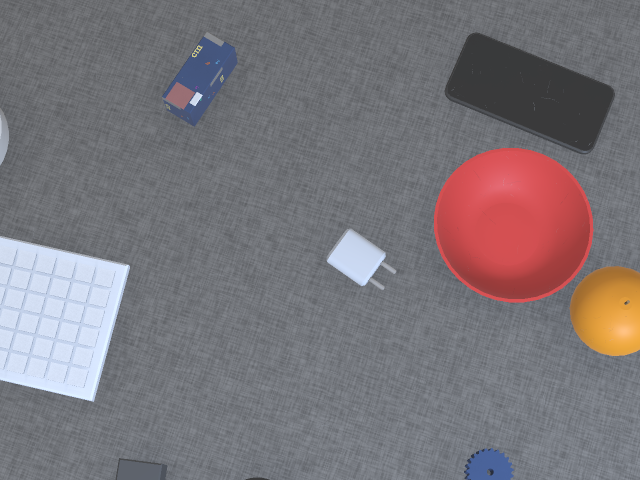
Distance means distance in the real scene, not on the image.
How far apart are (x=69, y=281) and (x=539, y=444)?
0.459 meters

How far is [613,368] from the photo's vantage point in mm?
1110

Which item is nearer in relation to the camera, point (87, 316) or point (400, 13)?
point (87, 316)

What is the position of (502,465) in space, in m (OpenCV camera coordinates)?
(0.163, 0.201, 1.069)

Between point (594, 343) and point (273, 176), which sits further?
point (273, 176)

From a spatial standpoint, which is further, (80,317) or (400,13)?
(400,13)

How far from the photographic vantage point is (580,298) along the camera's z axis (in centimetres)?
106.9

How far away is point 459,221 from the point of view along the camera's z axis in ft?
3.714

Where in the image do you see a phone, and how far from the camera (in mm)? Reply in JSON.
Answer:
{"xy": [530, 93], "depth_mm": 1163}

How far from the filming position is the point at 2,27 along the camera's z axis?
118.8cm

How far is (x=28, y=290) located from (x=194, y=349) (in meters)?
0.164

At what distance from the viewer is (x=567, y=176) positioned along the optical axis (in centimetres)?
110.9

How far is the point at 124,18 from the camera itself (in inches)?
46.86

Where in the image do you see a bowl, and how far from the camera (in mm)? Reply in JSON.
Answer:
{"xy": [513, 225], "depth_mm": 1137}

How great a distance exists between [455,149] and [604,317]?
0.733 feet

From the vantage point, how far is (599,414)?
1101mm

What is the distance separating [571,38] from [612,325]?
30.6 centimetres

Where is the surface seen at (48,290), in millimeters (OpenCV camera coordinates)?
(-252, 47, 1114)

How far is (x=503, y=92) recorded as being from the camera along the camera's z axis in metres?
1.163
